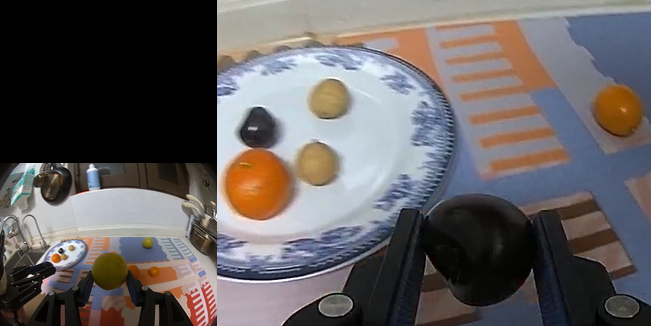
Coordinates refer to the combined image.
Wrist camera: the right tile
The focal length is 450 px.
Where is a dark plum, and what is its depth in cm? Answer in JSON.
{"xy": [480, 248], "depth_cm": 10.0}
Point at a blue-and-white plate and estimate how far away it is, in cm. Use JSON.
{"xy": [411, 153], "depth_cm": 27.0}
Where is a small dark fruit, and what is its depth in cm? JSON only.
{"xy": [258, 125], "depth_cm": 26.6}
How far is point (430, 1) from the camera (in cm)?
41.3
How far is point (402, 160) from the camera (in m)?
0.27
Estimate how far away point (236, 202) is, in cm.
21.5
